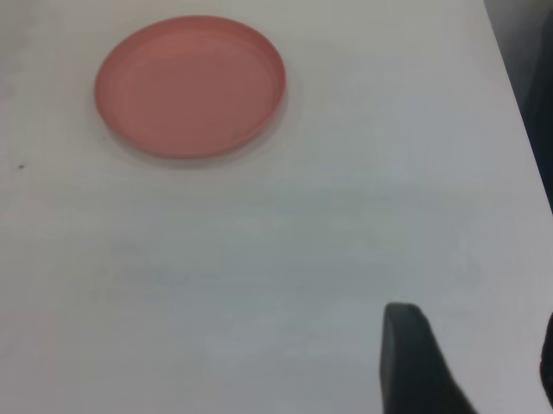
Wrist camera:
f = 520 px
Of the pink plate at x=191, y=86 and point x=528, y=15, which is a longer way from the camera?
point x=528, y=15
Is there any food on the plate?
No, it's empty.
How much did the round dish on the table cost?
Can't tell from the photo.
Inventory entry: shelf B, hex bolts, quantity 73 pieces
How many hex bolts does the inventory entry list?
The entry lists 73 pieces.
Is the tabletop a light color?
Yes, it is light.
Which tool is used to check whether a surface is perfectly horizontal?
A spirit level.
